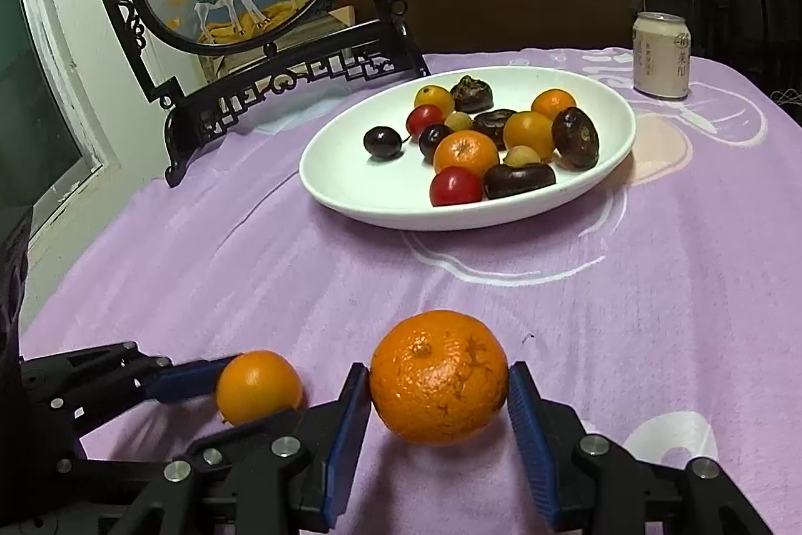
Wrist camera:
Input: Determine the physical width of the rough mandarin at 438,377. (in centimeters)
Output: 4.3 centimeters
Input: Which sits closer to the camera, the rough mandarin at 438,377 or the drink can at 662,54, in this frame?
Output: The rough mandarin
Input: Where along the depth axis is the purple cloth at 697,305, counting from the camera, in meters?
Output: 0.156 meters
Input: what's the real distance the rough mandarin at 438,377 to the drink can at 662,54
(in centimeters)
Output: 38.3 centimeters
